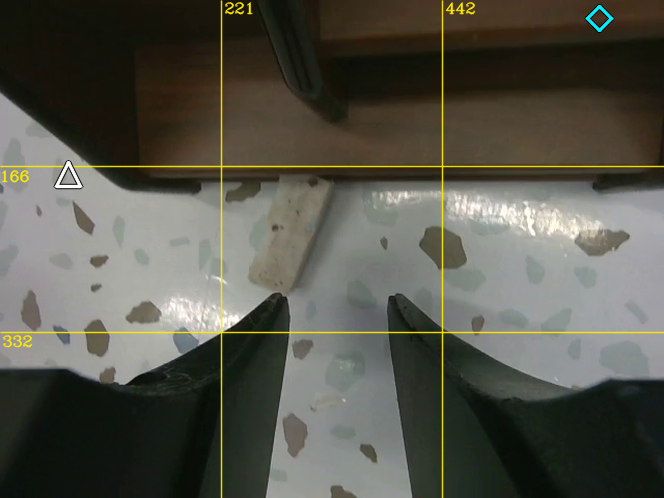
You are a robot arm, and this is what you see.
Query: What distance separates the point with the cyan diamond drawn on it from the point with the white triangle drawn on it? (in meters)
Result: In the real scene, the point with the cyan diamond drawn on it and the point with the white triangle drawn on it are separated by 0.225 m, point to point.
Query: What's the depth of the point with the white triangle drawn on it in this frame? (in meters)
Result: The distance between the lens and the point with the white triangle drawn on it is 0.203 m.
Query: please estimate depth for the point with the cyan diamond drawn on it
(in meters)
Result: From the viewpoint of this photo, the point with the cyan diamond drawn on it is 0.082 m away.
